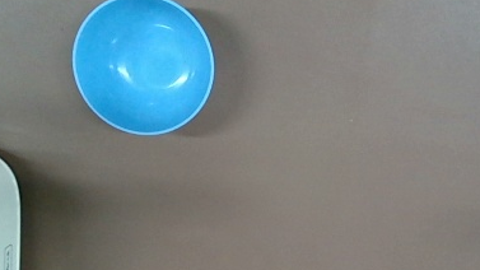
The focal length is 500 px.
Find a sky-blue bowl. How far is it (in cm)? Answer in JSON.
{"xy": [143, 51], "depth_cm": 51.0}
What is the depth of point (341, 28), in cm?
51.9
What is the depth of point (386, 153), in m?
0.549
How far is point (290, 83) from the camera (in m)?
0.530
